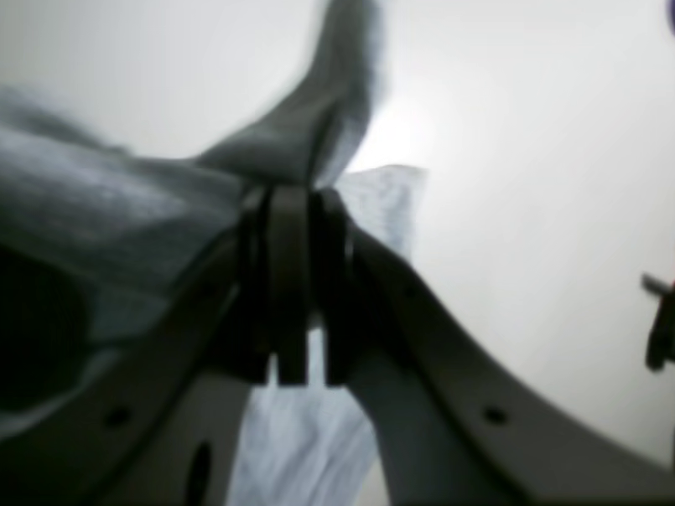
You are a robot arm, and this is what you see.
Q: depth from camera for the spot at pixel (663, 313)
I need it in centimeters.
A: 48.5 centimeters
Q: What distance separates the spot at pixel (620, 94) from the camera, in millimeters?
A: 468 millimeters
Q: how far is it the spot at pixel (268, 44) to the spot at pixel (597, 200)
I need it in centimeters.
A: 34.2 centimeters
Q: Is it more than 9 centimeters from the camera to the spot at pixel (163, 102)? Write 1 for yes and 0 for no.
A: 1
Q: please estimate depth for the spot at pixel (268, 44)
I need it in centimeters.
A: 23.7 centimeters
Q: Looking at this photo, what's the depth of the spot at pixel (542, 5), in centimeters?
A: 39.1 centimeters
